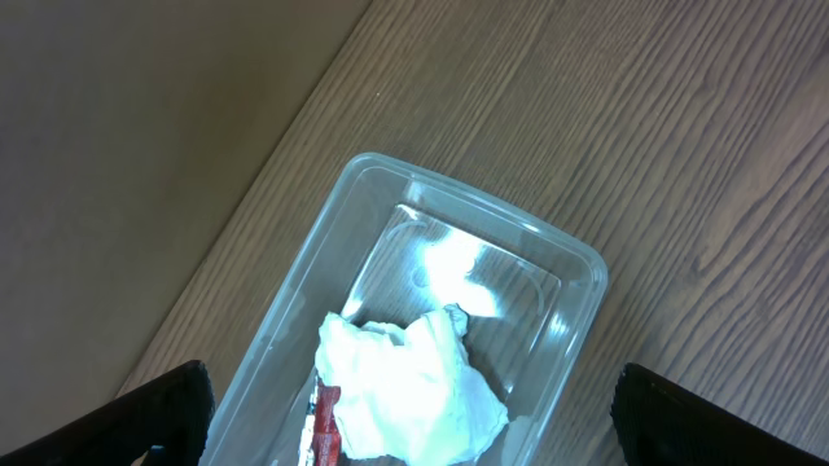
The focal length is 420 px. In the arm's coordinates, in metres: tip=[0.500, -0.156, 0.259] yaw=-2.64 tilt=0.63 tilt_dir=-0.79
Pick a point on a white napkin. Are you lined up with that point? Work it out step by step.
White napkin: at (419, 408)
Where the gripper would land if it went straight down: (474, 328)
Offset right in the picture ≈ -0.040 m
Offset up in the picture ≈ -0.057 m
Picture right, in the arm's axes = (cos(yaw), sin(yaw)) = (cos(-2.64), sin(-2.64)) = (-0.877, -0.481)
Picture up, in the arm's axes = (-sin(yaw), cos(yaw)) = (0.481, -0.877)
Move = offset right × picture right + offset up × picture up = -0.040 × (-0.877, -0.481) + (-0.057) × (0.481, -0.877) = (0.008, 0.069) m
Goal = tip + move = (0.500, -0.156) + (0.008, 0.069) = (0.508, -0.087) m
Length of the move = √(0.008² + 0.069²) = 0.069 m
Lined up (within 0.02 m)? 0.069 ≥ 0.02, so no
